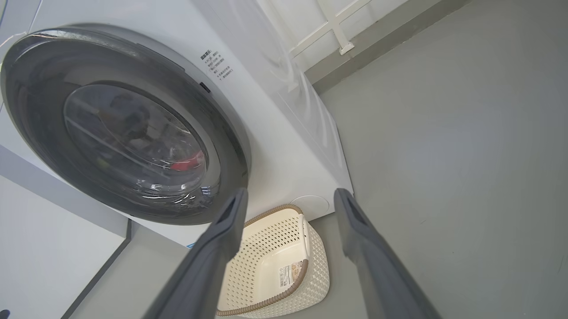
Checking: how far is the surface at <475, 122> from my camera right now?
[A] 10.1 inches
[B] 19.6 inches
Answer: [B] 19.6 inches
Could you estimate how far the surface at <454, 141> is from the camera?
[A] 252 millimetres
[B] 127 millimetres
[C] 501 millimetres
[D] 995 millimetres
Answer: [C] 501 millimetres
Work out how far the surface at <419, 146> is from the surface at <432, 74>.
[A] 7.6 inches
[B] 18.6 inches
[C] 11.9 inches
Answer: [C] 11.9 inches
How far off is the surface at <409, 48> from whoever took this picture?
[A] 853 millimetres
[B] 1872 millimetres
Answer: [A] 853 millimetres
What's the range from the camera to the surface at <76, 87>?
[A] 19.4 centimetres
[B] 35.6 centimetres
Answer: [B] 35.6 centimetres
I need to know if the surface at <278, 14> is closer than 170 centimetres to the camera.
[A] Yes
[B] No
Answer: [A] Yes
